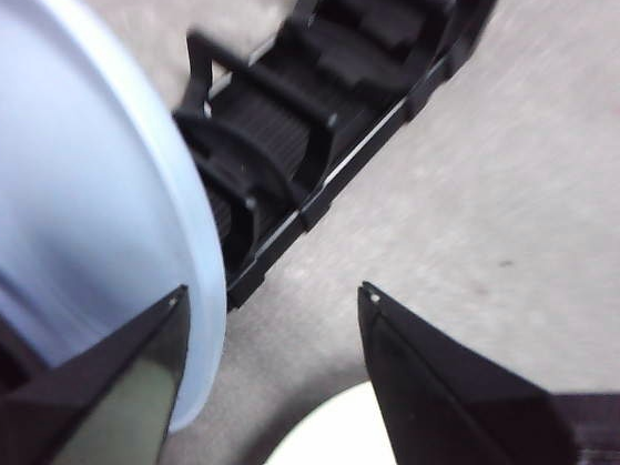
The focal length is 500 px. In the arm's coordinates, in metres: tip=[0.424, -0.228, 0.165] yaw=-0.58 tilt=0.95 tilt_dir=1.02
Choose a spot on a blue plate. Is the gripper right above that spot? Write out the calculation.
Blue plate: at (34, 154)
Where the gripper would land: (285, 417)
Gap right in the image ≈ -0.104 m
Gap up in the image ≈ 0.086 m
Image right, in the arm's axes = (cos(yaw), sin(yaw)) = (cos(-0.58), sin(-0.58)) = (0.836, -0.548)
Image up, in the arm's axes = (-sin(yaw), cos(yaw)) = (0.548, 0.836)
Move = gap right · image right + gap up · image up = -0.104 · (0.836, -0.548) + 0.086 · (0.548, 0.836) = (-0.040, 0.129) m
New position = tip + move = (0.424, -0.228) + (-0.040, 0.129) = (0.384, -0.099) m
Length of the move = √((-0.040)² + 0.129²) = 0.135 m
Lined up (within 0.02 m)? 0.135 ≥ 0.02, so no
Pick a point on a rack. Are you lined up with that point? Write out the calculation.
Rack: at (355, 56)
Where the gripper would land: (285, 417)
Gap right in the image ≈ 0.053 m
Gap up in the image ≈ 0.232 m
Image right, in the arm's axes = (cos(yaw), sin(yaw)) = (cos(-0.58), sin(-0.58)) = (0.836, -0.548)
Image up, in the arm's axes = (-sin(yaw), cos(yaw)) = (0.548, 0.836)
Move = gap right · image right + gap up · image up = 0.053 · (0.836, -0.548) + 0.232 · (0.548, 0.836) = (0.171, 0.165) m
New position = tip + move = (0.424, -0.228) + (0.171, 0.165) = (0.595, -0.063) m
Length of the move = √(0.171² + 0.165²) = 0.238 m
Lined up (within 0.02 m)? 0.238 ≥ 0.02, so no
